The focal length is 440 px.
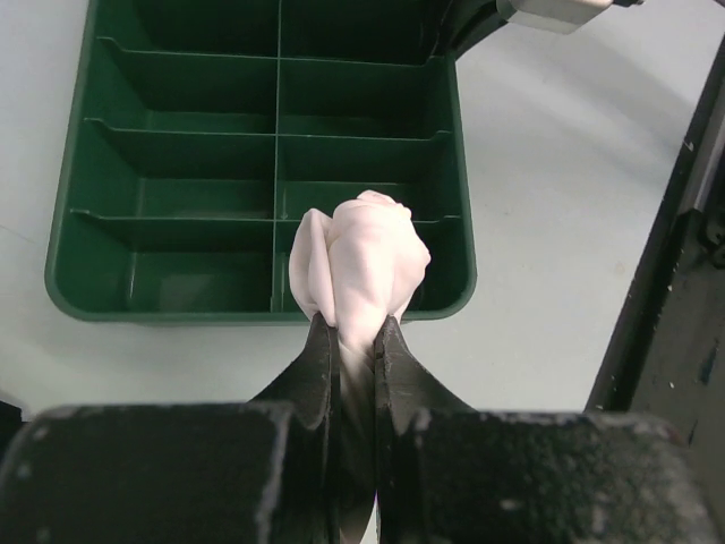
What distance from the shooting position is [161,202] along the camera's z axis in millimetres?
334

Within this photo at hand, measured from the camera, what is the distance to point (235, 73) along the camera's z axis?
31.5 centimetres

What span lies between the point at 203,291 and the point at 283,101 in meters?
0.159

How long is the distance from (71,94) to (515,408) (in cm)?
42.9

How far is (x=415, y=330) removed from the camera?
352 mm

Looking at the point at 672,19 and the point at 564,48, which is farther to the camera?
the point at 672,19

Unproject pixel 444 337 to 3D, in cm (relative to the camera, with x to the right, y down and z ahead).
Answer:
(6.3, 4.9, 35.7)

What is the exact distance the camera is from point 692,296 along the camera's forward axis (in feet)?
1.367

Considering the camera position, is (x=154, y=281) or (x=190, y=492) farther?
(x=154, y=281)

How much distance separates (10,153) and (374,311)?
342 mm

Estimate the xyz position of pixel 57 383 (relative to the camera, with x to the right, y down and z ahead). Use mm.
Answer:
(-206, 72, 292)

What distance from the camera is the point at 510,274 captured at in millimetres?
384

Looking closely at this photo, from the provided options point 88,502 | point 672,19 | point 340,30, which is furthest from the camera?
point 672,19

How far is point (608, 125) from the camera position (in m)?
0.455

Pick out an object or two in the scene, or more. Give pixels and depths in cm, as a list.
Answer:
- underwear (360, 263): 13.4 cm

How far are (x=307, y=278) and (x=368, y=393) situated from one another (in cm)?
6.9

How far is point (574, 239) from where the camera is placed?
408 millimetres

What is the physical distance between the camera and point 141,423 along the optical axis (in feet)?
0.113
